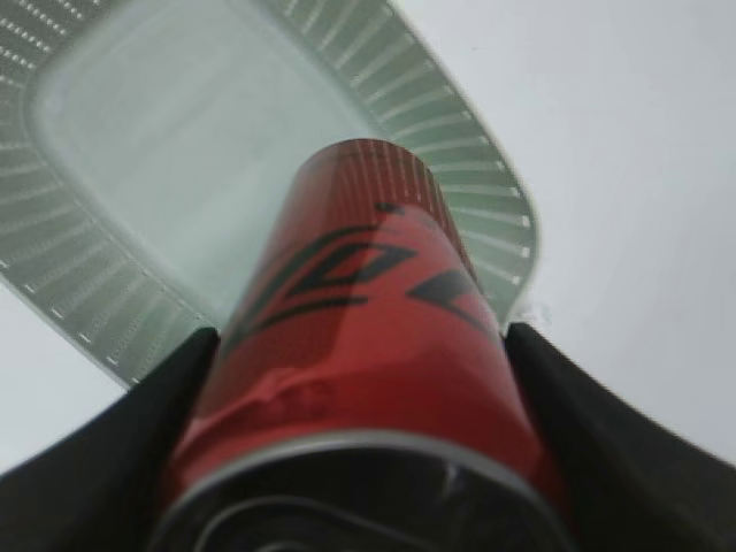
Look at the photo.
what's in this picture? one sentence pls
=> A gripper is holding a red can over a light green slotted basket on a white surface.
Camera-to-spot at pixel (377, 314) range? Answer in cm. Answer in JSON.
=> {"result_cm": 8.7}
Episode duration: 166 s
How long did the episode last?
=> The episode lasted 166 s.
Compute the depth of the spot at pixel (28, 79) in camera coordinates. Answer in cm. Answer in JSON.
=> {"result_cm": 23.7}
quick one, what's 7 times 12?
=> It's 84
The basket floor near (174, 138) and the can near (358, 346): which one is nearer to the camera? Answer in JSON.
=> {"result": "can"}
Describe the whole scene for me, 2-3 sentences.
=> A red can with black markings is held between dark gripper fingers, close to the camera. Behind it is a pale green basket with slotted sides, and it looks empty where it's visible. The basket sits on a plain, whitish surface.
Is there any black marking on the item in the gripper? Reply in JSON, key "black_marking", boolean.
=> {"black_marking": true}
